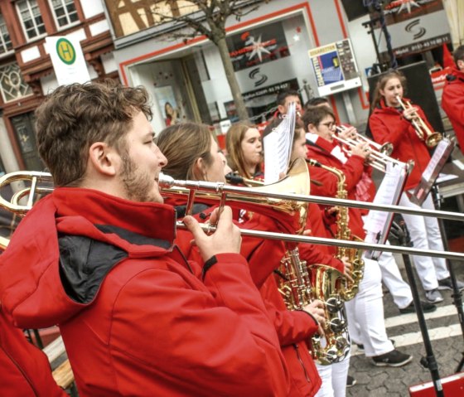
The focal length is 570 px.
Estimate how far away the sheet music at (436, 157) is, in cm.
347.7
